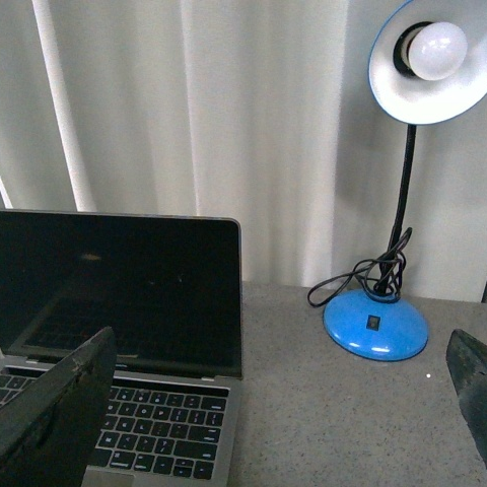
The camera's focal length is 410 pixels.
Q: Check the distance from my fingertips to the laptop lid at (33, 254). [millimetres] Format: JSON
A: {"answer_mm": 365}
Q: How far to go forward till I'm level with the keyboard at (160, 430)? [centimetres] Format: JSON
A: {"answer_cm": 18.4}
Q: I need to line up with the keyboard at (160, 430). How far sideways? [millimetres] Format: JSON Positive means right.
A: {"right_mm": -90}
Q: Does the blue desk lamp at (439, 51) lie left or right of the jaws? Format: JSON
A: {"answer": "right"}
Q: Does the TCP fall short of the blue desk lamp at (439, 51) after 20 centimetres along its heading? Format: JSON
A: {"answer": true}
